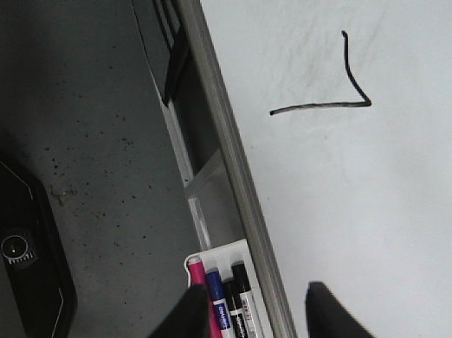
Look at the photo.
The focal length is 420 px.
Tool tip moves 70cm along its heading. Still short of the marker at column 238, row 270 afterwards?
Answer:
No.
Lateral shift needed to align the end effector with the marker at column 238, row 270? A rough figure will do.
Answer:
I'd say 1in left.
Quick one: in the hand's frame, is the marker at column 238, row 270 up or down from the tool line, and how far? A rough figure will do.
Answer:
Shift 7in down.
